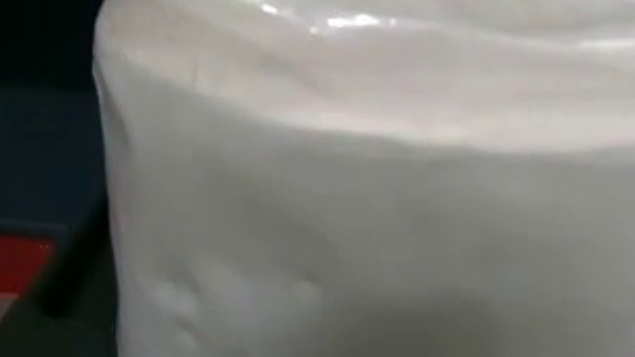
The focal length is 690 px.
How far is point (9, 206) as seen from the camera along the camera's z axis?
413 millimetres

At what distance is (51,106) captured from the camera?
486 mm

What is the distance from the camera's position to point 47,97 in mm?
494

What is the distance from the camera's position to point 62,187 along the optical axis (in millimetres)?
431

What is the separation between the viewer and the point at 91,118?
483mm

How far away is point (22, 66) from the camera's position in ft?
1.66

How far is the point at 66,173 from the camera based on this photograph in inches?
17.35
